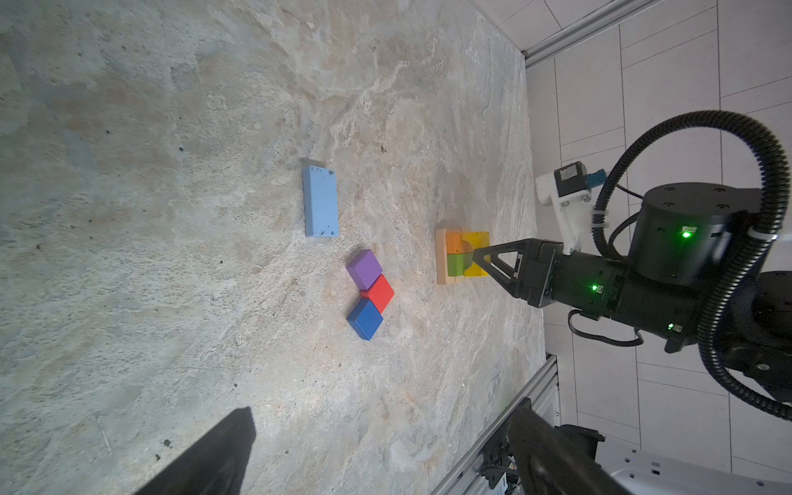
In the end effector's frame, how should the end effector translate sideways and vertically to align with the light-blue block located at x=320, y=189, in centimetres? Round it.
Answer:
To line the gripper up with the light-blue block located at x=320, y=189 in its own frame, it should move 5 centimetres left and 3 centimetres up.
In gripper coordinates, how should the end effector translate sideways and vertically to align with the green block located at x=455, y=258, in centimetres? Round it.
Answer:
The sideways and vertical offset from the gripper's axis to the green block located at x=455, y=258 is 11 centimetres right and 8 centimetres down.
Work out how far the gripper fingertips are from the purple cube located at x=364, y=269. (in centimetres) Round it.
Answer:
About 21 centimetres from the purple cube located at x=364, y=269.
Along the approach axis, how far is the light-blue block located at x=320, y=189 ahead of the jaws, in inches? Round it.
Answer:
Still 8 inches.
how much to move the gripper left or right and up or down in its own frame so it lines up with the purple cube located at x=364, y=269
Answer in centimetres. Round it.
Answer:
The in-plane displacement from the gripper axis to the purple cube located at x=364, y=269 amounts to 2 centimetres left and 5 centimetres down.
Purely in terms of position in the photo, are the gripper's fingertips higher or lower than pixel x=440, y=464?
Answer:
In the photo, the gripper's fingertips appear higher than pixel x=440, y=464.
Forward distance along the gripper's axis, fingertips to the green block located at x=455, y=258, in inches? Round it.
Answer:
Around 11 inches forward.
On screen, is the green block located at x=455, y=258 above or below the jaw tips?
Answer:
In the image, the green block located at x=455, y=258 is above the jaw tips.
